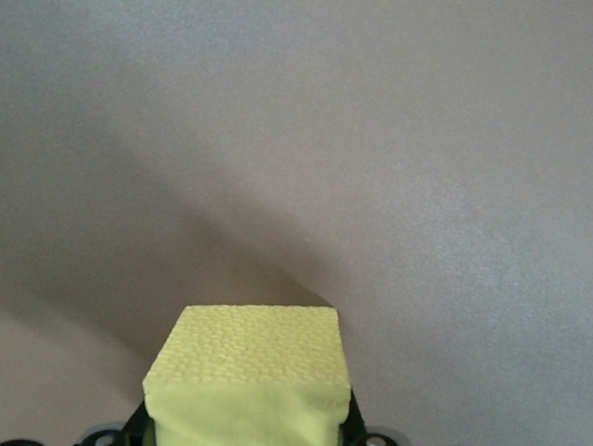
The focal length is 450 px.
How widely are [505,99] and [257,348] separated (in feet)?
0.395

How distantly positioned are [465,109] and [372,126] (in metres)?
0.033

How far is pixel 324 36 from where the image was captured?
15.7cm

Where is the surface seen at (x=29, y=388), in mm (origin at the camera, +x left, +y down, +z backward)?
(115, 71, -184)

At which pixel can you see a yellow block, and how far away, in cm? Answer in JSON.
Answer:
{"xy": [250, 400], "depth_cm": 11.8}

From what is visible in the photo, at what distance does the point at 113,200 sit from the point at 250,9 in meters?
0.084

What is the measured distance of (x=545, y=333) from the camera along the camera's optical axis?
17.8 cm

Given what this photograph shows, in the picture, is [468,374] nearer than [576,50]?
No

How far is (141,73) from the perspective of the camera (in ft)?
0.522

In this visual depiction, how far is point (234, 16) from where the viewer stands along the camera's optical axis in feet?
0.510

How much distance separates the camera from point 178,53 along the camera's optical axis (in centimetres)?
15.8

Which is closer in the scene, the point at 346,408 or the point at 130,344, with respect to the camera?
the point at 346,408

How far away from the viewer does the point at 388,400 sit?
18.4 centimetres

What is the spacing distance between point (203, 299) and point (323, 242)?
0.173 ft

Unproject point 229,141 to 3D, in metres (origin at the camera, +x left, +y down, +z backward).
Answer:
(0.025, -0.029, -0.164)

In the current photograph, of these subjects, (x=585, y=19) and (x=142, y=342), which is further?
(x=142, y=342)

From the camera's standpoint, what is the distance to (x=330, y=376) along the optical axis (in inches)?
4.84

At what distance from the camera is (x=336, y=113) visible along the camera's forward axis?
162 mm
